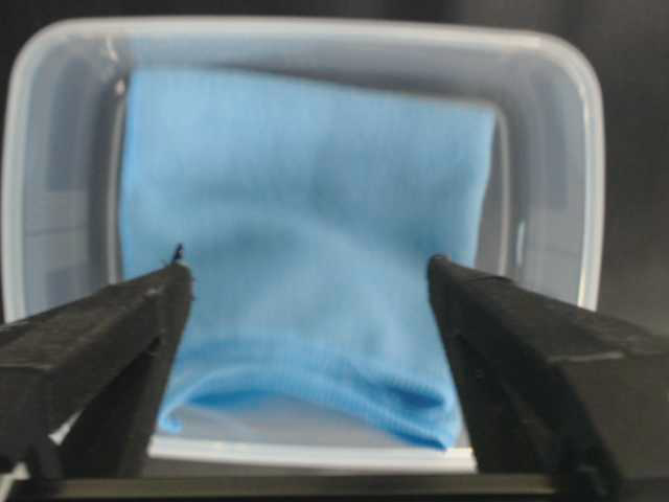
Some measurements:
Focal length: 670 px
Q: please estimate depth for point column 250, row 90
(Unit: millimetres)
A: It's roughly 271 millimetres from the lens.
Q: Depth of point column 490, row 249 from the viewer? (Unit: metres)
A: 0.311 metres, roughly.
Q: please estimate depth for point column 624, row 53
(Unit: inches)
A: About 11.5 inches from the camera.
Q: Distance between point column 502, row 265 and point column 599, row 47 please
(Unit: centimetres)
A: 10.5 centimetres or so.
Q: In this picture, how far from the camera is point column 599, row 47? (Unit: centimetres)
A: About 29.1 centimetres from the camera.
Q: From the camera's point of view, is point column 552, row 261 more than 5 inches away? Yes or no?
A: yes
